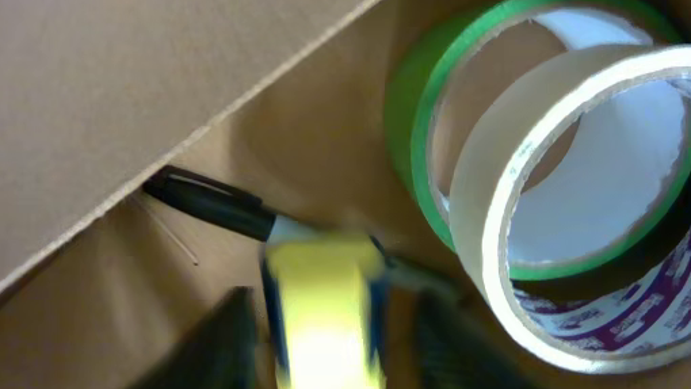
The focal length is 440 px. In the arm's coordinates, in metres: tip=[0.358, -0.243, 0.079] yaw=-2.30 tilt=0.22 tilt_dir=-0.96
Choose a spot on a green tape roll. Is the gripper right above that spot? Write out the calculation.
Green tape roll: at (442, 49)
Where the gripper would land: (330, 186)
Error right in the picture ≈ 0.031 m
Error up in the picture ≈ 0.054 m
Picture right, in the arm's axes = (cos(yaw), sin(yaw)) = (cos(-2.30), sin(-2.30)) = (-0.666, -0.746)
Picture up, in the arm's axes = (-sin(yaw), cos(yaw)) = (0.746, -0.666)
Move = error right * picture right + error up * picture up = 0.031 * (-0.666, -0.746) + 0.054 * (0.746, -0.666) = (0.020, -0.059) m
New position = tip + move = (0.358, -0.243) + (0.020, -0.059) = (0.378, -0.302) m
Length of the move = sqrt(0.020^2 + (-0.059)^2) = 0.062 m
Lined up (within 0.02 m)? 0.062 >= 0.02, so no
